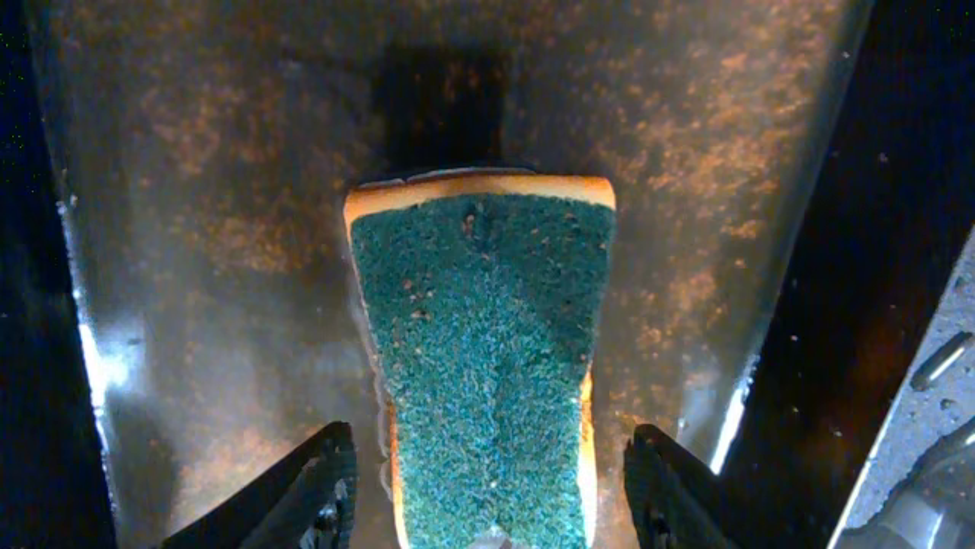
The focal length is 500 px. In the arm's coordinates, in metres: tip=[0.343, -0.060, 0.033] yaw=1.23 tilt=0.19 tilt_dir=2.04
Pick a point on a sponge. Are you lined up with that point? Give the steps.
Sponge: pixel (479, 246)
Going straight down, the gripper lands at: (482, 425)
Error right in the image ~ -0.001 m
Error up in the image ~ 0.039 m
Image right, in the arm's axes = (cos(yaw), sin(yaw)) = (cos(1.23), sin(1.23)) = (0.334, 0.942)
Image up, in the arm's axes = (-sin(yaw), cos(yaw)) = (-0.942, 0.334)
Move = error right * image right + error up * image up = -0.001 * (0.334, 0.942) + 0.039 * (-0.942, 0.334) = (-0.037, 0.012) m
Goal = tip + move = (0.343, -0.060) + (-0.037, 0.012) = (0.306, -0.048) m
Distance to move = sqrt((-0.037)**2 + 0.012**2) = 0.039 m
Lined up (within 0.02 m)? 0.039 >= 0.02, so no
